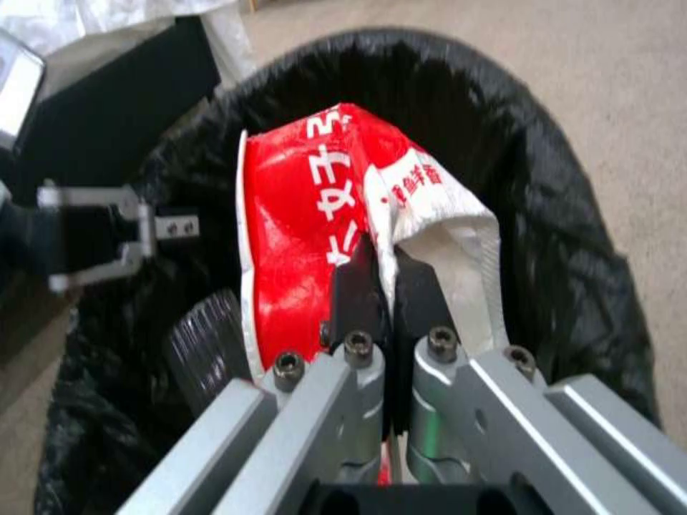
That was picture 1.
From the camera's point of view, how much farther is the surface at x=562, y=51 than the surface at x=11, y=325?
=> Roughly 16.0 centimetres farther from the camera.
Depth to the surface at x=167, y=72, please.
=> I'd say 82.1 centimetres.
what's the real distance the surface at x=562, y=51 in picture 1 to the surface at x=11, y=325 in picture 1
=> Just about 150.4 centimetres.
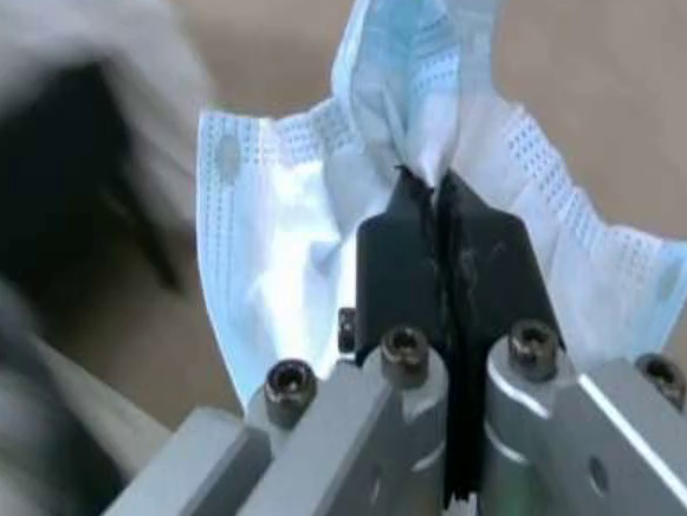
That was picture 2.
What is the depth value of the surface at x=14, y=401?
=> Close to 35.4 centimetres.
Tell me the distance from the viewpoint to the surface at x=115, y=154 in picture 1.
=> About 76.3 centimetres.
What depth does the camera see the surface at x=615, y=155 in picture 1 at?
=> 67.9 centimetres.
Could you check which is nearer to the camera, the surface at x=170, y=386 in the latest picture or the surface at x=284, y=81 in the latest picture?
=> The surface at x=170, y=386 in the latest picture, I think.
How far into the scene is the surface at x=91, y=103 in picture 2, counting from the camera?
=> Around 74.0 centimetres.
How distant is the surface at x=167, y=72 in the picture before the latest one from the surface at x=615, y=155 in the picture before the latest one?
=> 97.2 centimetres
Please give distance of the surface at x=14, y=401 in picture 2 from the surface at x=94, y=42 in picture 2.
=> Looks like 46.2 centimetres.
